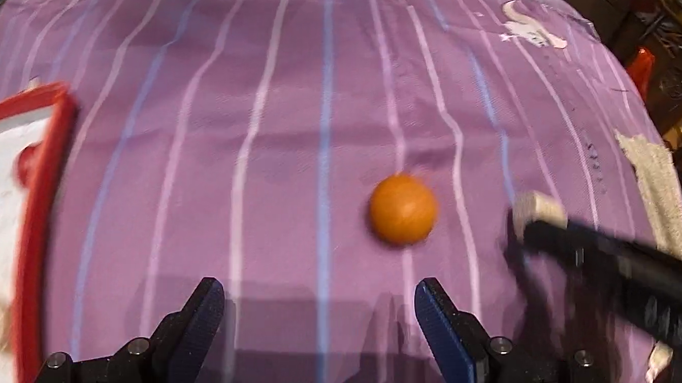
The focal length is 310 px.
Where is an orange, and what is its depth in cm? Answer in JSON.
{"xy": [403, 207], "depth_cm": 13.9}
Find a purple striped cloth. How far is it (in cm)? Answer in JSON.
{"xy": [270, 85], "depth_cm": 19.5}
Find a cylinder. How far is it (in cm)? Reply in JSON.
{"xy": [536, 212], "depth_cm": 14.1}
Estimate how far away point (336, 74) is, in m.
0.21
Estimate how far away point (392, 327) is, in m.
0.14
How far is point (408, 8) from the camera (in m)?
0.25
